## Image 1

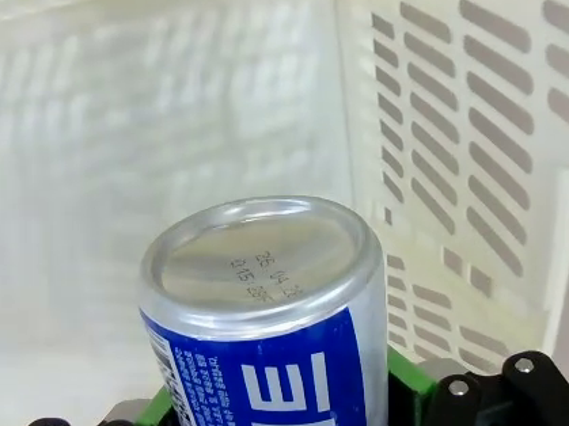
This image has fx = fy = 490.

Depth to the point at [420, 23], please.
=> Approx. 0.17 metres
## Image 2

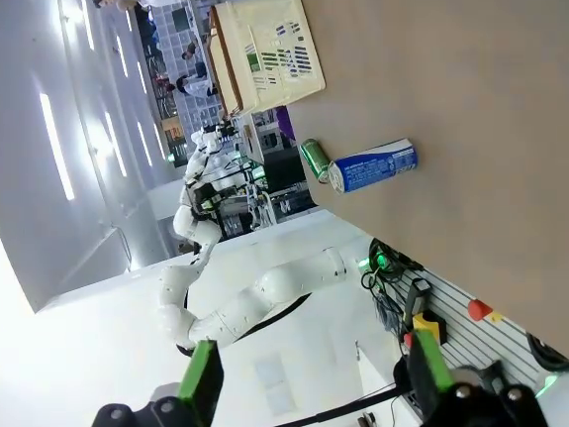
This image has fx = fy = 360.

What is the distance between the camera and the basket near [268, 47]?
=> Approx. 0.73 metres
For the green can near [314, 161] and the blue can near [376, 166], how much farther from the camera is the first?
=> Approx. 0.41 metres
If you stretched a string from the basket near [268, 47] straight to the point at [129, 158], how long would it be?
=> Approx. 4.97 metres
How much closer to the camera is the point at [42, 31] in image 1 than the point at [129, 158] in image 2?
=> 4.91 metres
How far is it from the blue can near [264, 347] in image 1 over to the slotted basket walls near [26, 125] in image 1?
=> Approx. 0.17 metres
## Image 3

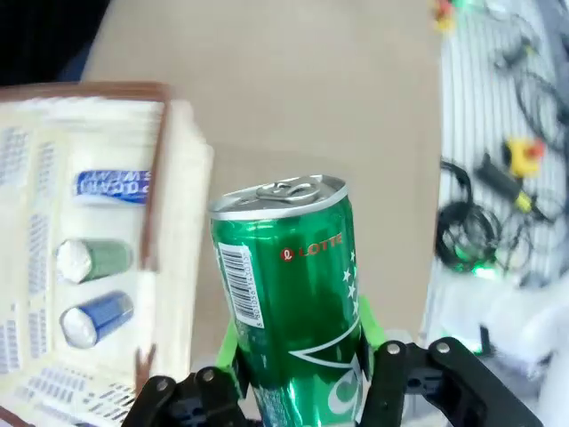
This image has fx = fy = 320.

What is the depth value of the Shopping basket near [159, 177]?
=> Approx. 0.24 metres
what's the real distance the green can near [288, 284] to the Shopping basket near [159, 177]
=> Approx. 0.18 metres
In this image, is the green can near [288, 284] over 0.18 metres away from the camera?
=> No
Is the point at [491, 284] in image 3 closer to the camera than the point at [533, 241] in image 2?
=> No
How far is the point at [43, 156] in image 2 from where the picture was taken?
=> Approx. 2.47 metres
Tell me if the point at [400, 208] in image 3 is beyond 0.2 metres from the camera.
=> Yes
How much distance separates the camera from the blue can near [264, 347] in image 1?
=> Approx. 0.08 metres
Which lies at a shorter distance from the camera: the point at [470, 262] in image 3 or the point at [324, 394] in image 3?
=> The point at [324, 394] in image 3
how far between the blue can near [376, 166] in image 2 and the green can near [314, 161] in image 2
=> Approx. 0.42 metres
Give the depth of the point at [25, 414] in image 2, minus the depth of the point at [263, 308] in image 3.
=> 1.70 metres
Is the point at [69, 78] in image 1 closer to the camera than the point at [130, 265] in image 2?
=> Yes
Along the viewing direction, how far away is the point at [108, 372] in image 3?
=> Approx. 0.41 metres
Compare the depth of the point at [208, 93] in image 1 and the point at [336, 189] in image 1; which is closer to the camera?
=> The point at [208, 93] in image 1
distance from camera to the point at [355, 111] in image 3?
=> Approx. 0.46 metres
